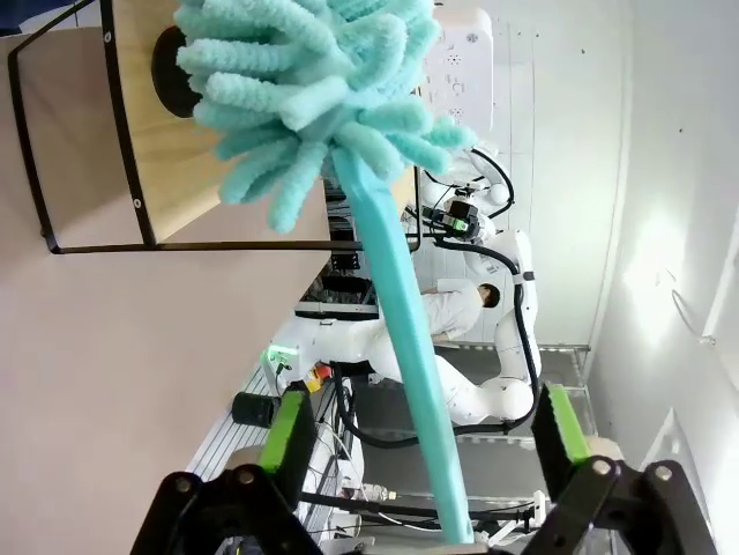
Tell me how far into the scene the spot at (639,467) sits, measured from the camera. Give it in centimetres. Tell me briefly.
Close to 240 cm.
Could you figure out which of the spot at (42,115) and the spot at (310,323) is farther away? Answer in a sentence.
The more distant is the spot at (310,323).
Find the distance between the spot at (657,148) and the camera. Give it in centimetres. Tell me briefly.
Approximately 237 cm.
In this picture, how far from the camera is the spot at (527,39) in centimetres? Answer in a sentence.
Its depth is about 276 cm.
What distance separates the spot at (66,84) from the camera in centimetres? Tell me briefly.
Roughly 31 cm.
